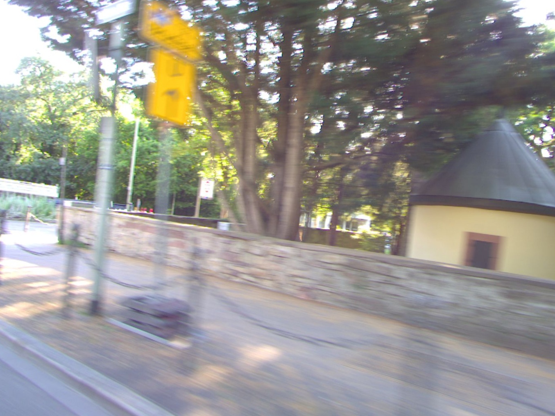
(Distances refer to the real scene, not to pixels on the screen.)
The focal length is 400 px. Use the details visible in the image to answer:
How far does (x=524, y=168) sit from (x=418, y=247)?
3060mm

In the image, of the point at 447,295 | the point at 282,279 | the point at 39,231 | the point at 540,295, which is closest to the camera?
the point at 540,295

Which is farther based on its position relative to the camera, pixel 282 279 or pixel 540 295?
pixel 282 279

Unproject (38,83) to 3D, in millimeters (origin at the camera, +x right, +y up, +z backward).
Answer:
(-18391, 9231, -33228)

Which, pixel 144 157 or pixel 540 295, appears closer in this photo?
pixel 540 295

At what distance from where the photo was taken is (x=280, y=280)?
23.2 feet

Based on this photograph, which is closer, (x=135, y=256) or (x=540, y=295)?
(x=540, y=295)

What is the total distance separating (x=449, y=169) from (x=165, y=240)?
7109mm

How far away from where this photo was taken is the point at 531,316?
183 inches

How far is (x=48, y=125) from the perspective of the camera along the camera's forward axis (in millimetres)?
33683

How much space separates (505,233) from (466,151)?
2494mm

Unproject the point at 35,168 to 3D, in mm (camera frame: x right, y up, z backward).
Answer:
(-18069, 2821, -32026)

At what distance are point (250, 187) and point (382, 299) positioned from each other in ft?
12.7

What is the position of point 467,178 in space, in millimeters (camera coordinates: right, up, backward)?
(4531, 678, -9304)

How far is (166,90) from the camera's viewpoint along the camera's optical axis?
15.0 ft

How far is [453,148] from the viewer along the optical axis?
10.6 meters

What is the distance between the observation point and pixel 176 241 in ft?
29.4

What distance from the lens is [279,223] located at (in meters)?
8.95

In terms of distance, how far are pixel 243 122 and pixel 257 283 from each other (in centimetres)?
356

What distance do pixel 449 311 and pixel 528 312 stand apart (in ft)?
3.10

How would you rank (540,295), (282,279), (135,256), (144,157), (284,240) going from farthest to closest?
1. (144,157)
2. (135,256)
3. (284,240)
4. (282,279)
5. (540,295)

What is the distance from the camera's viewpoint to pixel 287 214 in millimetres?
8399

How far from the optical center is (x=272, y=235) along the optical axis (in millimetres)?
8925
